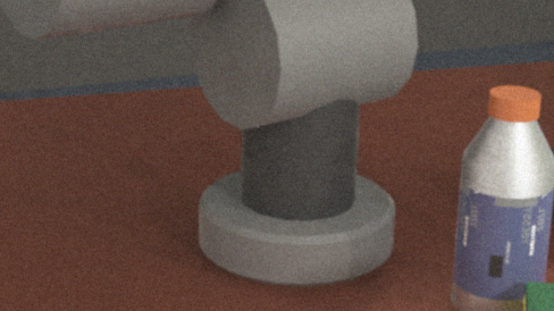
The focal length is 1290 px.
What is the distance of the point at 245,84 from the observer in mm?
793

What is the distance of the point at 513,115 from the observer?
749mm

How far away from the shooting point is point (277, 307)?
0.795m

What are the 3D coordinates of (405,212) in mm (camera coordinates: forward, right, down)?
(935, 93, 42)

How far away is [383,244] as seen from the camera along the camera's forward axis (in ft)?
2.758

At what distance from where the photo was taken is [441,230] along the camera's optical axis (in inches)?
35.69

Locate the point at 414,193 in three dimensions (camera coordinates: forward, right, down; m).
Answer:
(0.970, 0.104, 0.029)

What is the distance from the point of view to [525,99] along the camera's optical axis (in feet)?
2.459

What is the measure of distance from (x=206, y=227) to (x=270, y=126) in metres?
0.083

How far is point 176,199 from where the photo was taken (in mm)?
948

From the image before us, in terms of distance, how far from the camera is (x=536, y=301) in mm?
739

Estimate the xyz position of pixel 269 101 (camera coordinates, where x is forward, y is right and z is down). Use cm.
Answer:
(77.5, -0.4, -3.2)

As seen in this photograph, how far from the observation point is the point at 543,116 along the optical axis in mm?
1145
